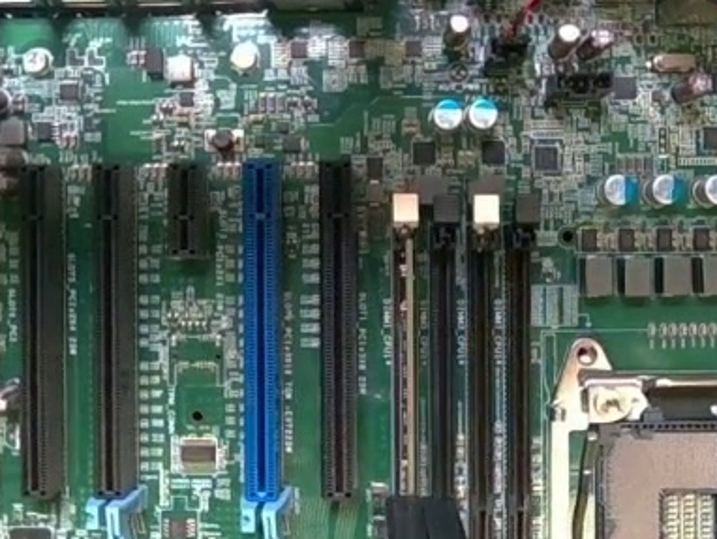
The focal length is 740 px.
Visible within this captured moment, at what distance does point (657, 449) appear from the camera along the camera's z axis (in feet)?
0.661

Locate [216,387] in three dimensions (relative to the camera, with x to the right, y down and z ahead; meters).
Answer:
(-0.039, 0.033, 0.207)

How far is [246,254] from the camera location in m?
0.197

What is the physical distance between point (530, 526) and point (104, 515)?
11.4 cm

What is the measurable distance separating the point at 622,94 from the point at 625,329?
6.4cm

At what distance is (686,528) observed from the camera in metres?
0.202

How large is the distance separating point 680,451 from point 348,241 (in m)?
0.107

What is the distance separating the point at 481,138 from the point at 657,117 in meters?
0.049

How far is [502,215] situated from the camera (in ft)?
0.662

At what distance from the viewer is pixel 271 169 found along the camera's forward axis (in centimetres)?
19.5

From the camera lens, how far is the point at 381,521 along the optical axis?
8.09 inches

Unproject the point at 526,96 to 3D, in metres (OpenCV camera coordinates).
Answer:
(0.046, -0.048, 0.202)

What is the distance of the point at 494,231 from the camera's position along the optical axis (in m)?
0.192

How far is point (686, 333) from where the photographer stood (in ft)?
0.661

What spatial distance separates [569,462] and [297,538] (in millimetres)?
78

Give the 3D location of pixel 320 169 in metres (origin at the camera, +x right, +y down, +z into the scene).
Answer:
(-0.010, -0.027, 0.197)

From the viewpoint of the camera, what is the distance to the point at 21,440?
203 millimetres

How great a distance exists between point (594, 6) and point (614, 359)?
0.097 meters
